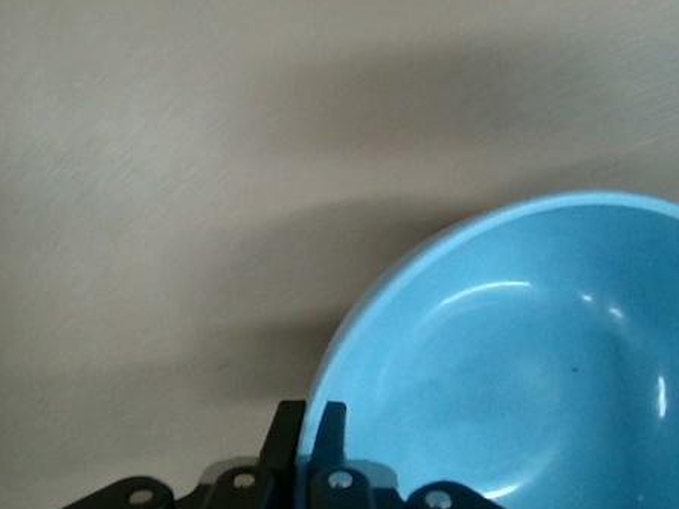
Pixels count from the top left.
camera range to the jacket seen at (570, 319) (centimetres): Not in view
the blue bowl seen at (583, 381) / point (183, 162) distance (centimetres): 14.5
